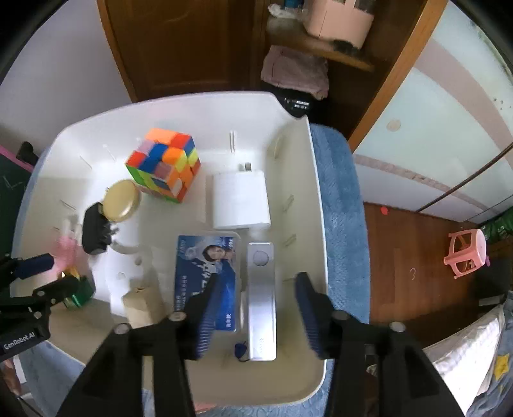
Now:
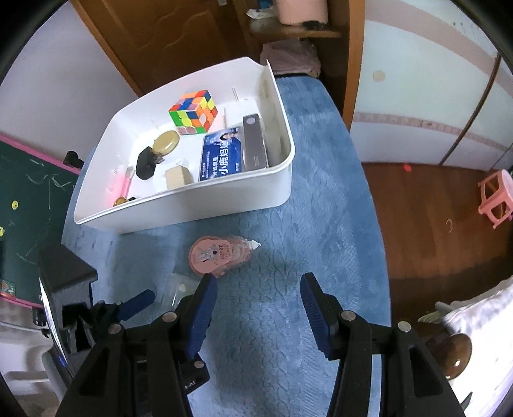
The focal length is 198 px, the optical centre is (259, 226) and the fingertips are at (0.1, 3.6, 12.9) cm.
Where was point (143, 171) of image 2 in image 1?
[90, 249]
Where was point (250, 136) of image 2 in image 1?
[256, 288]
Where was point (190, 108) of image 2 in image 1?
[159, 173]
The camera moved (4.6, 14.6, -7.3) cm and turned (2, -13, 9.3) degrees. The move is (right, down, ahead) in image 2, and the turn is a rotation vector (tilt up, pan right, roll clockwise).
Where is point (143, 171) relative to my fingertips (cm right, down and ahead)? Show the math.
Same point in image 1: (90, 249)
Lens distortion: too large to triangulate
Depth ≈ 26.8 cm
Right of the camera ≈ -18.6 cm
Down from the camera ≈ -8.8 cm
From the fingertips = (right, down, depth) - fingertips = (-18.6, -8.8, 26.8) - (0.1, 3.6, 12.9) = (-18.7, -12.4, 13.9) cm
Would the fingertips close on that exact spot? no
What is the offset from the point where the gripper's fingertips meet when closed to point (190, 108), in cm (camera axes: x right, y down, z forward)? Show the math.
Same point in image 1: (159, 173)
Lens distortion: too large to triangulate
Depth ≈ 24.4 cm
Right of the camera ≈ -10.2 cm
Down from the camera ≈ -17.6 cm
From the fingertips = (right, down, depth) - fingertips = (-10.2, -17.6, 24.4) - (0.1, 3.6, 12.9) = (-10.3, -21.2, 11.5) cm
Would the fingertips close on that exact spot? no
